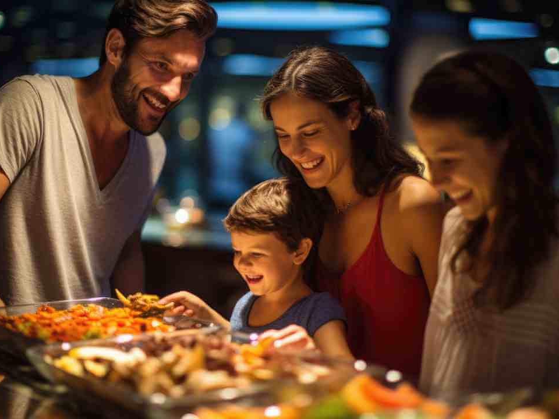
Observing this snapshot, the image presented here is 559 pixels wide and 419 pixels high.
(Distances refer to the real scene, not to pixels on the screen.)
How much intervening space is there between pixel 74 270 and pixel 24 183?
0.33m

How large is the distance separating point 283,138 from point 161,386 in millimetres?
944

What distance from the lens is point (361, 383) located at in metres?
1.20

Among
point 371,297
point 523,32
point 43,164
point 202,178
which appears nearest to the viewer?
point 371,297

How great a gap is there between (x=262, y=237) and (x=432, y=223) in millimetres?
449

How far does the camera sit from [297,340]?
158cm

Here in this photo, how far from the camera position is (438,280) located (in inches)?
65.3

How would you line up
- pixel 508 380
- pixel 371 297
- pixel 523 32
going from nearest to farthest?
1. pixel 508 380
2. pixel 371 297
3. pixel 523 32

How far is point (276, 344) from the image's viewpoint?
5.11 feet

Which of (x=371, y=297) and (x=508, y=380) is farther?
(x=371, y=297)

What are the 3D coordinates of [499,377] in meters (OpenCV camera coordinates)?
(0.41, 0.32, 1.41)

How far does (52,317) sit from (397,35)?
5398 mm

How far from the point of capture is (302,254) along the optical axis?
206 cm

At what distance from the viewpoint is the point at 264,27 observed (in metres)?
9.49

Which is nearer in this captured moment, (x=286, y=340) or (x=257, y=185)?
(x=286, y=340)

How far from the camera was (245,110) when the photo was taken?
419 inches

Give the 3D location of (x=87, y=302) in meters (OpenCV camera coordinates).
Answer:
(-0.57, 0.28, 2.24)

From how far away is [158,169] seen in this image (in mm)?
2815

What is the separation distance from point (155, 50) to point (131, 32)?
121 millimetres

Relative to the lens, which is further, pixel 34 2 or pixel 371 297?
pixel 34 2

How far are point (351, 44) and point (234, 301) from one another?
13.8ft

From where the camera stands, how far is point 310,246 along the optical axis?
6.77ft

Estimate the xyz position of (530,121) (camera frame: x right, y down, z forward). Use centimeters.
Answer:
(46, -16, 138)
